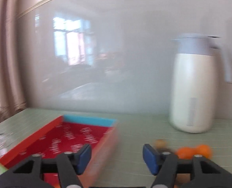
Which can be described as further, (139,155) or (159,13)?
(159,13)

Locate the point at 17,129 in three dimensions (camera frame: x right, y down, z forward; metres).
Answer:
(-0.356, 0.117, 0.429)

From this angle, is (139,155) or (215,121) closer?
(139,155)

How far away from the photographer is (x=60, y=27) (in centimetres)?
55.3

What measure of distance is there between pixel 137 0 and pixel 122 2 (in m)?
0.06

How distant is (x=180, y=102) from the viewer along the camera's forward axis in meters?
0.35

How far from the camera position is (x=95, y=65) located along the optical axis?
0.54 meters

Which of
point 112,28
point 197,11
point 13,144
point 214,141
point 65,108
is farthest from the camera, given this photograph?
point 65,108

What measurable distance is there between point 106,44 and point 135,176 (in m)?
0.44

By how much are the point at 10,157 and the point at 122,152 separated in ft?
0.80

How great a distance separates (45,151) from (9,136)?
0.20m

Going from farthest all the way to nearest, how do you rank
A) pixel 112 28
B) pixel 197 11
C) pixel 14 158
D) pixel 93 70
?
pixel 93 70
pixel 112 28
pixel 197 11
pixel 14 158

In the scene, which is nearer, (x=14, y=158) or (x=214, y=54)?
(x=14, y=158)

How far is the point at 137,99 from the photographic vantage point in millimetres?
519

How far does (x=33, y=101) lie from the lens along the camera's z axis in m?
0.71

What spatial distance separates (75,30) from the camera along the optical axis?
53.5 cm

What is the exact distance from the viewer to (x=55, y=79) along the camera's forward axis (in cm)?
62.2

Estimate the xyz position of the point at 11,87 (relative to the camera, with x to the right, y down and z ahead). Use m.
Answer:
(-0.554, -0.053, 0.638)

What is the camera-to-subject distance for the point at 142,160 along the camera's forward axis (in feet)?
0.89

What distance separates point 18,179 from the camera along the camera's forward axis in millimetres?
50

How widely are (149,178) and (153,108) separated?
30.8 centimetres

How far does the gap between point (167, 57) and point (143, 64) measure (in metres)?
0.08

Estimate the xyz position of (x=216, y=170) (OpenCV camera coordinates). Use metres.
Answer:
(0.058, 0.041, 0.060)
